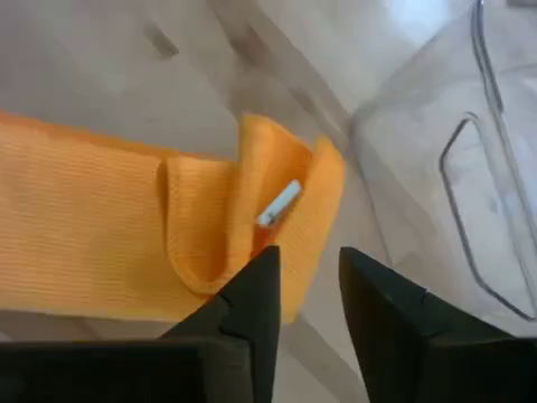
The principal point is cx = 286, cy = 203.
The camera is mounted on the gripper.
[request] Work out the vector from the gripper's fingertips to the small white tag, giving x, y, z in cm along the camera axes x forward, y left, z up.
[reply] (2.7, 1.4, 1.8)
